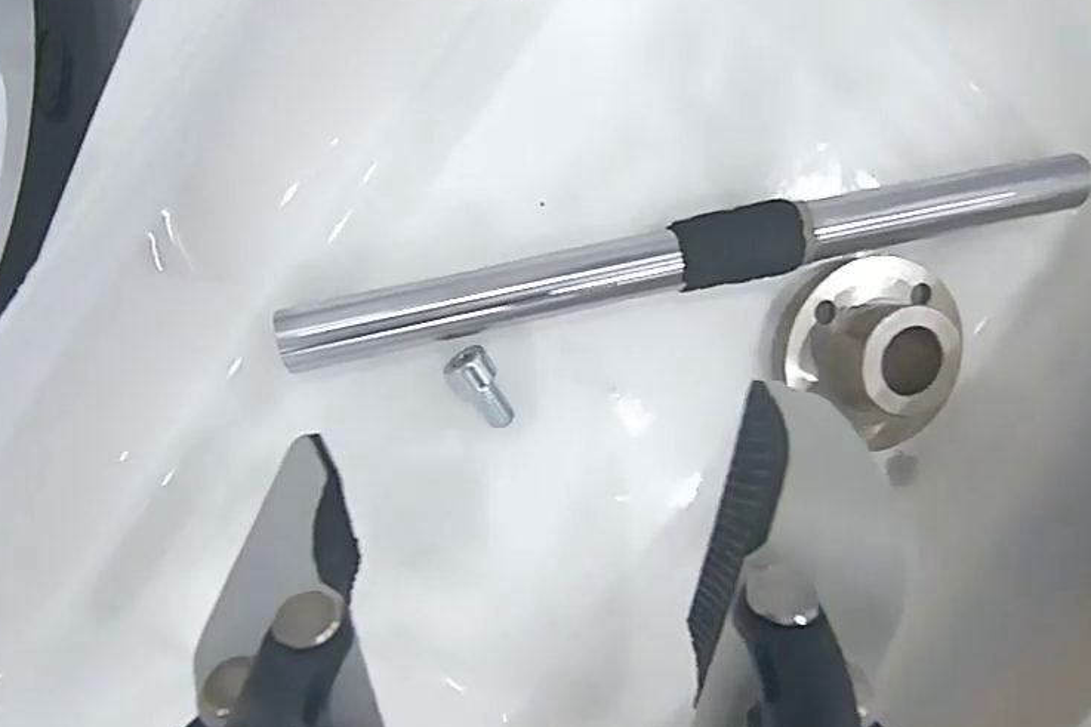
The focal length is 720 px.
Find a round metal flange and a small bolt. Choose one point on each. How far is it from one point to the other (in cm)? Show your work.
Round metal flange: pixel (878, 348), depth ≈ 18.5 cm
Small bolt: pixel (477, 388), depth ≈ 19.9 cm
Gap across the image ≈ 10.7 cm
Depth gap = 19.9 - 18.5 = 1.4 cm
Straight-line distance = sqrt(gap across the image^2 + depth gap^2) = sqrt(10.7^2 + 1.4^2) = 10.8 cm
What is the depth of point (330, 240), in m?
0.185
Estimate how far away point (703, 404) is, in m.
0.214
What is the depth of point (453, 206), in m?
0.189
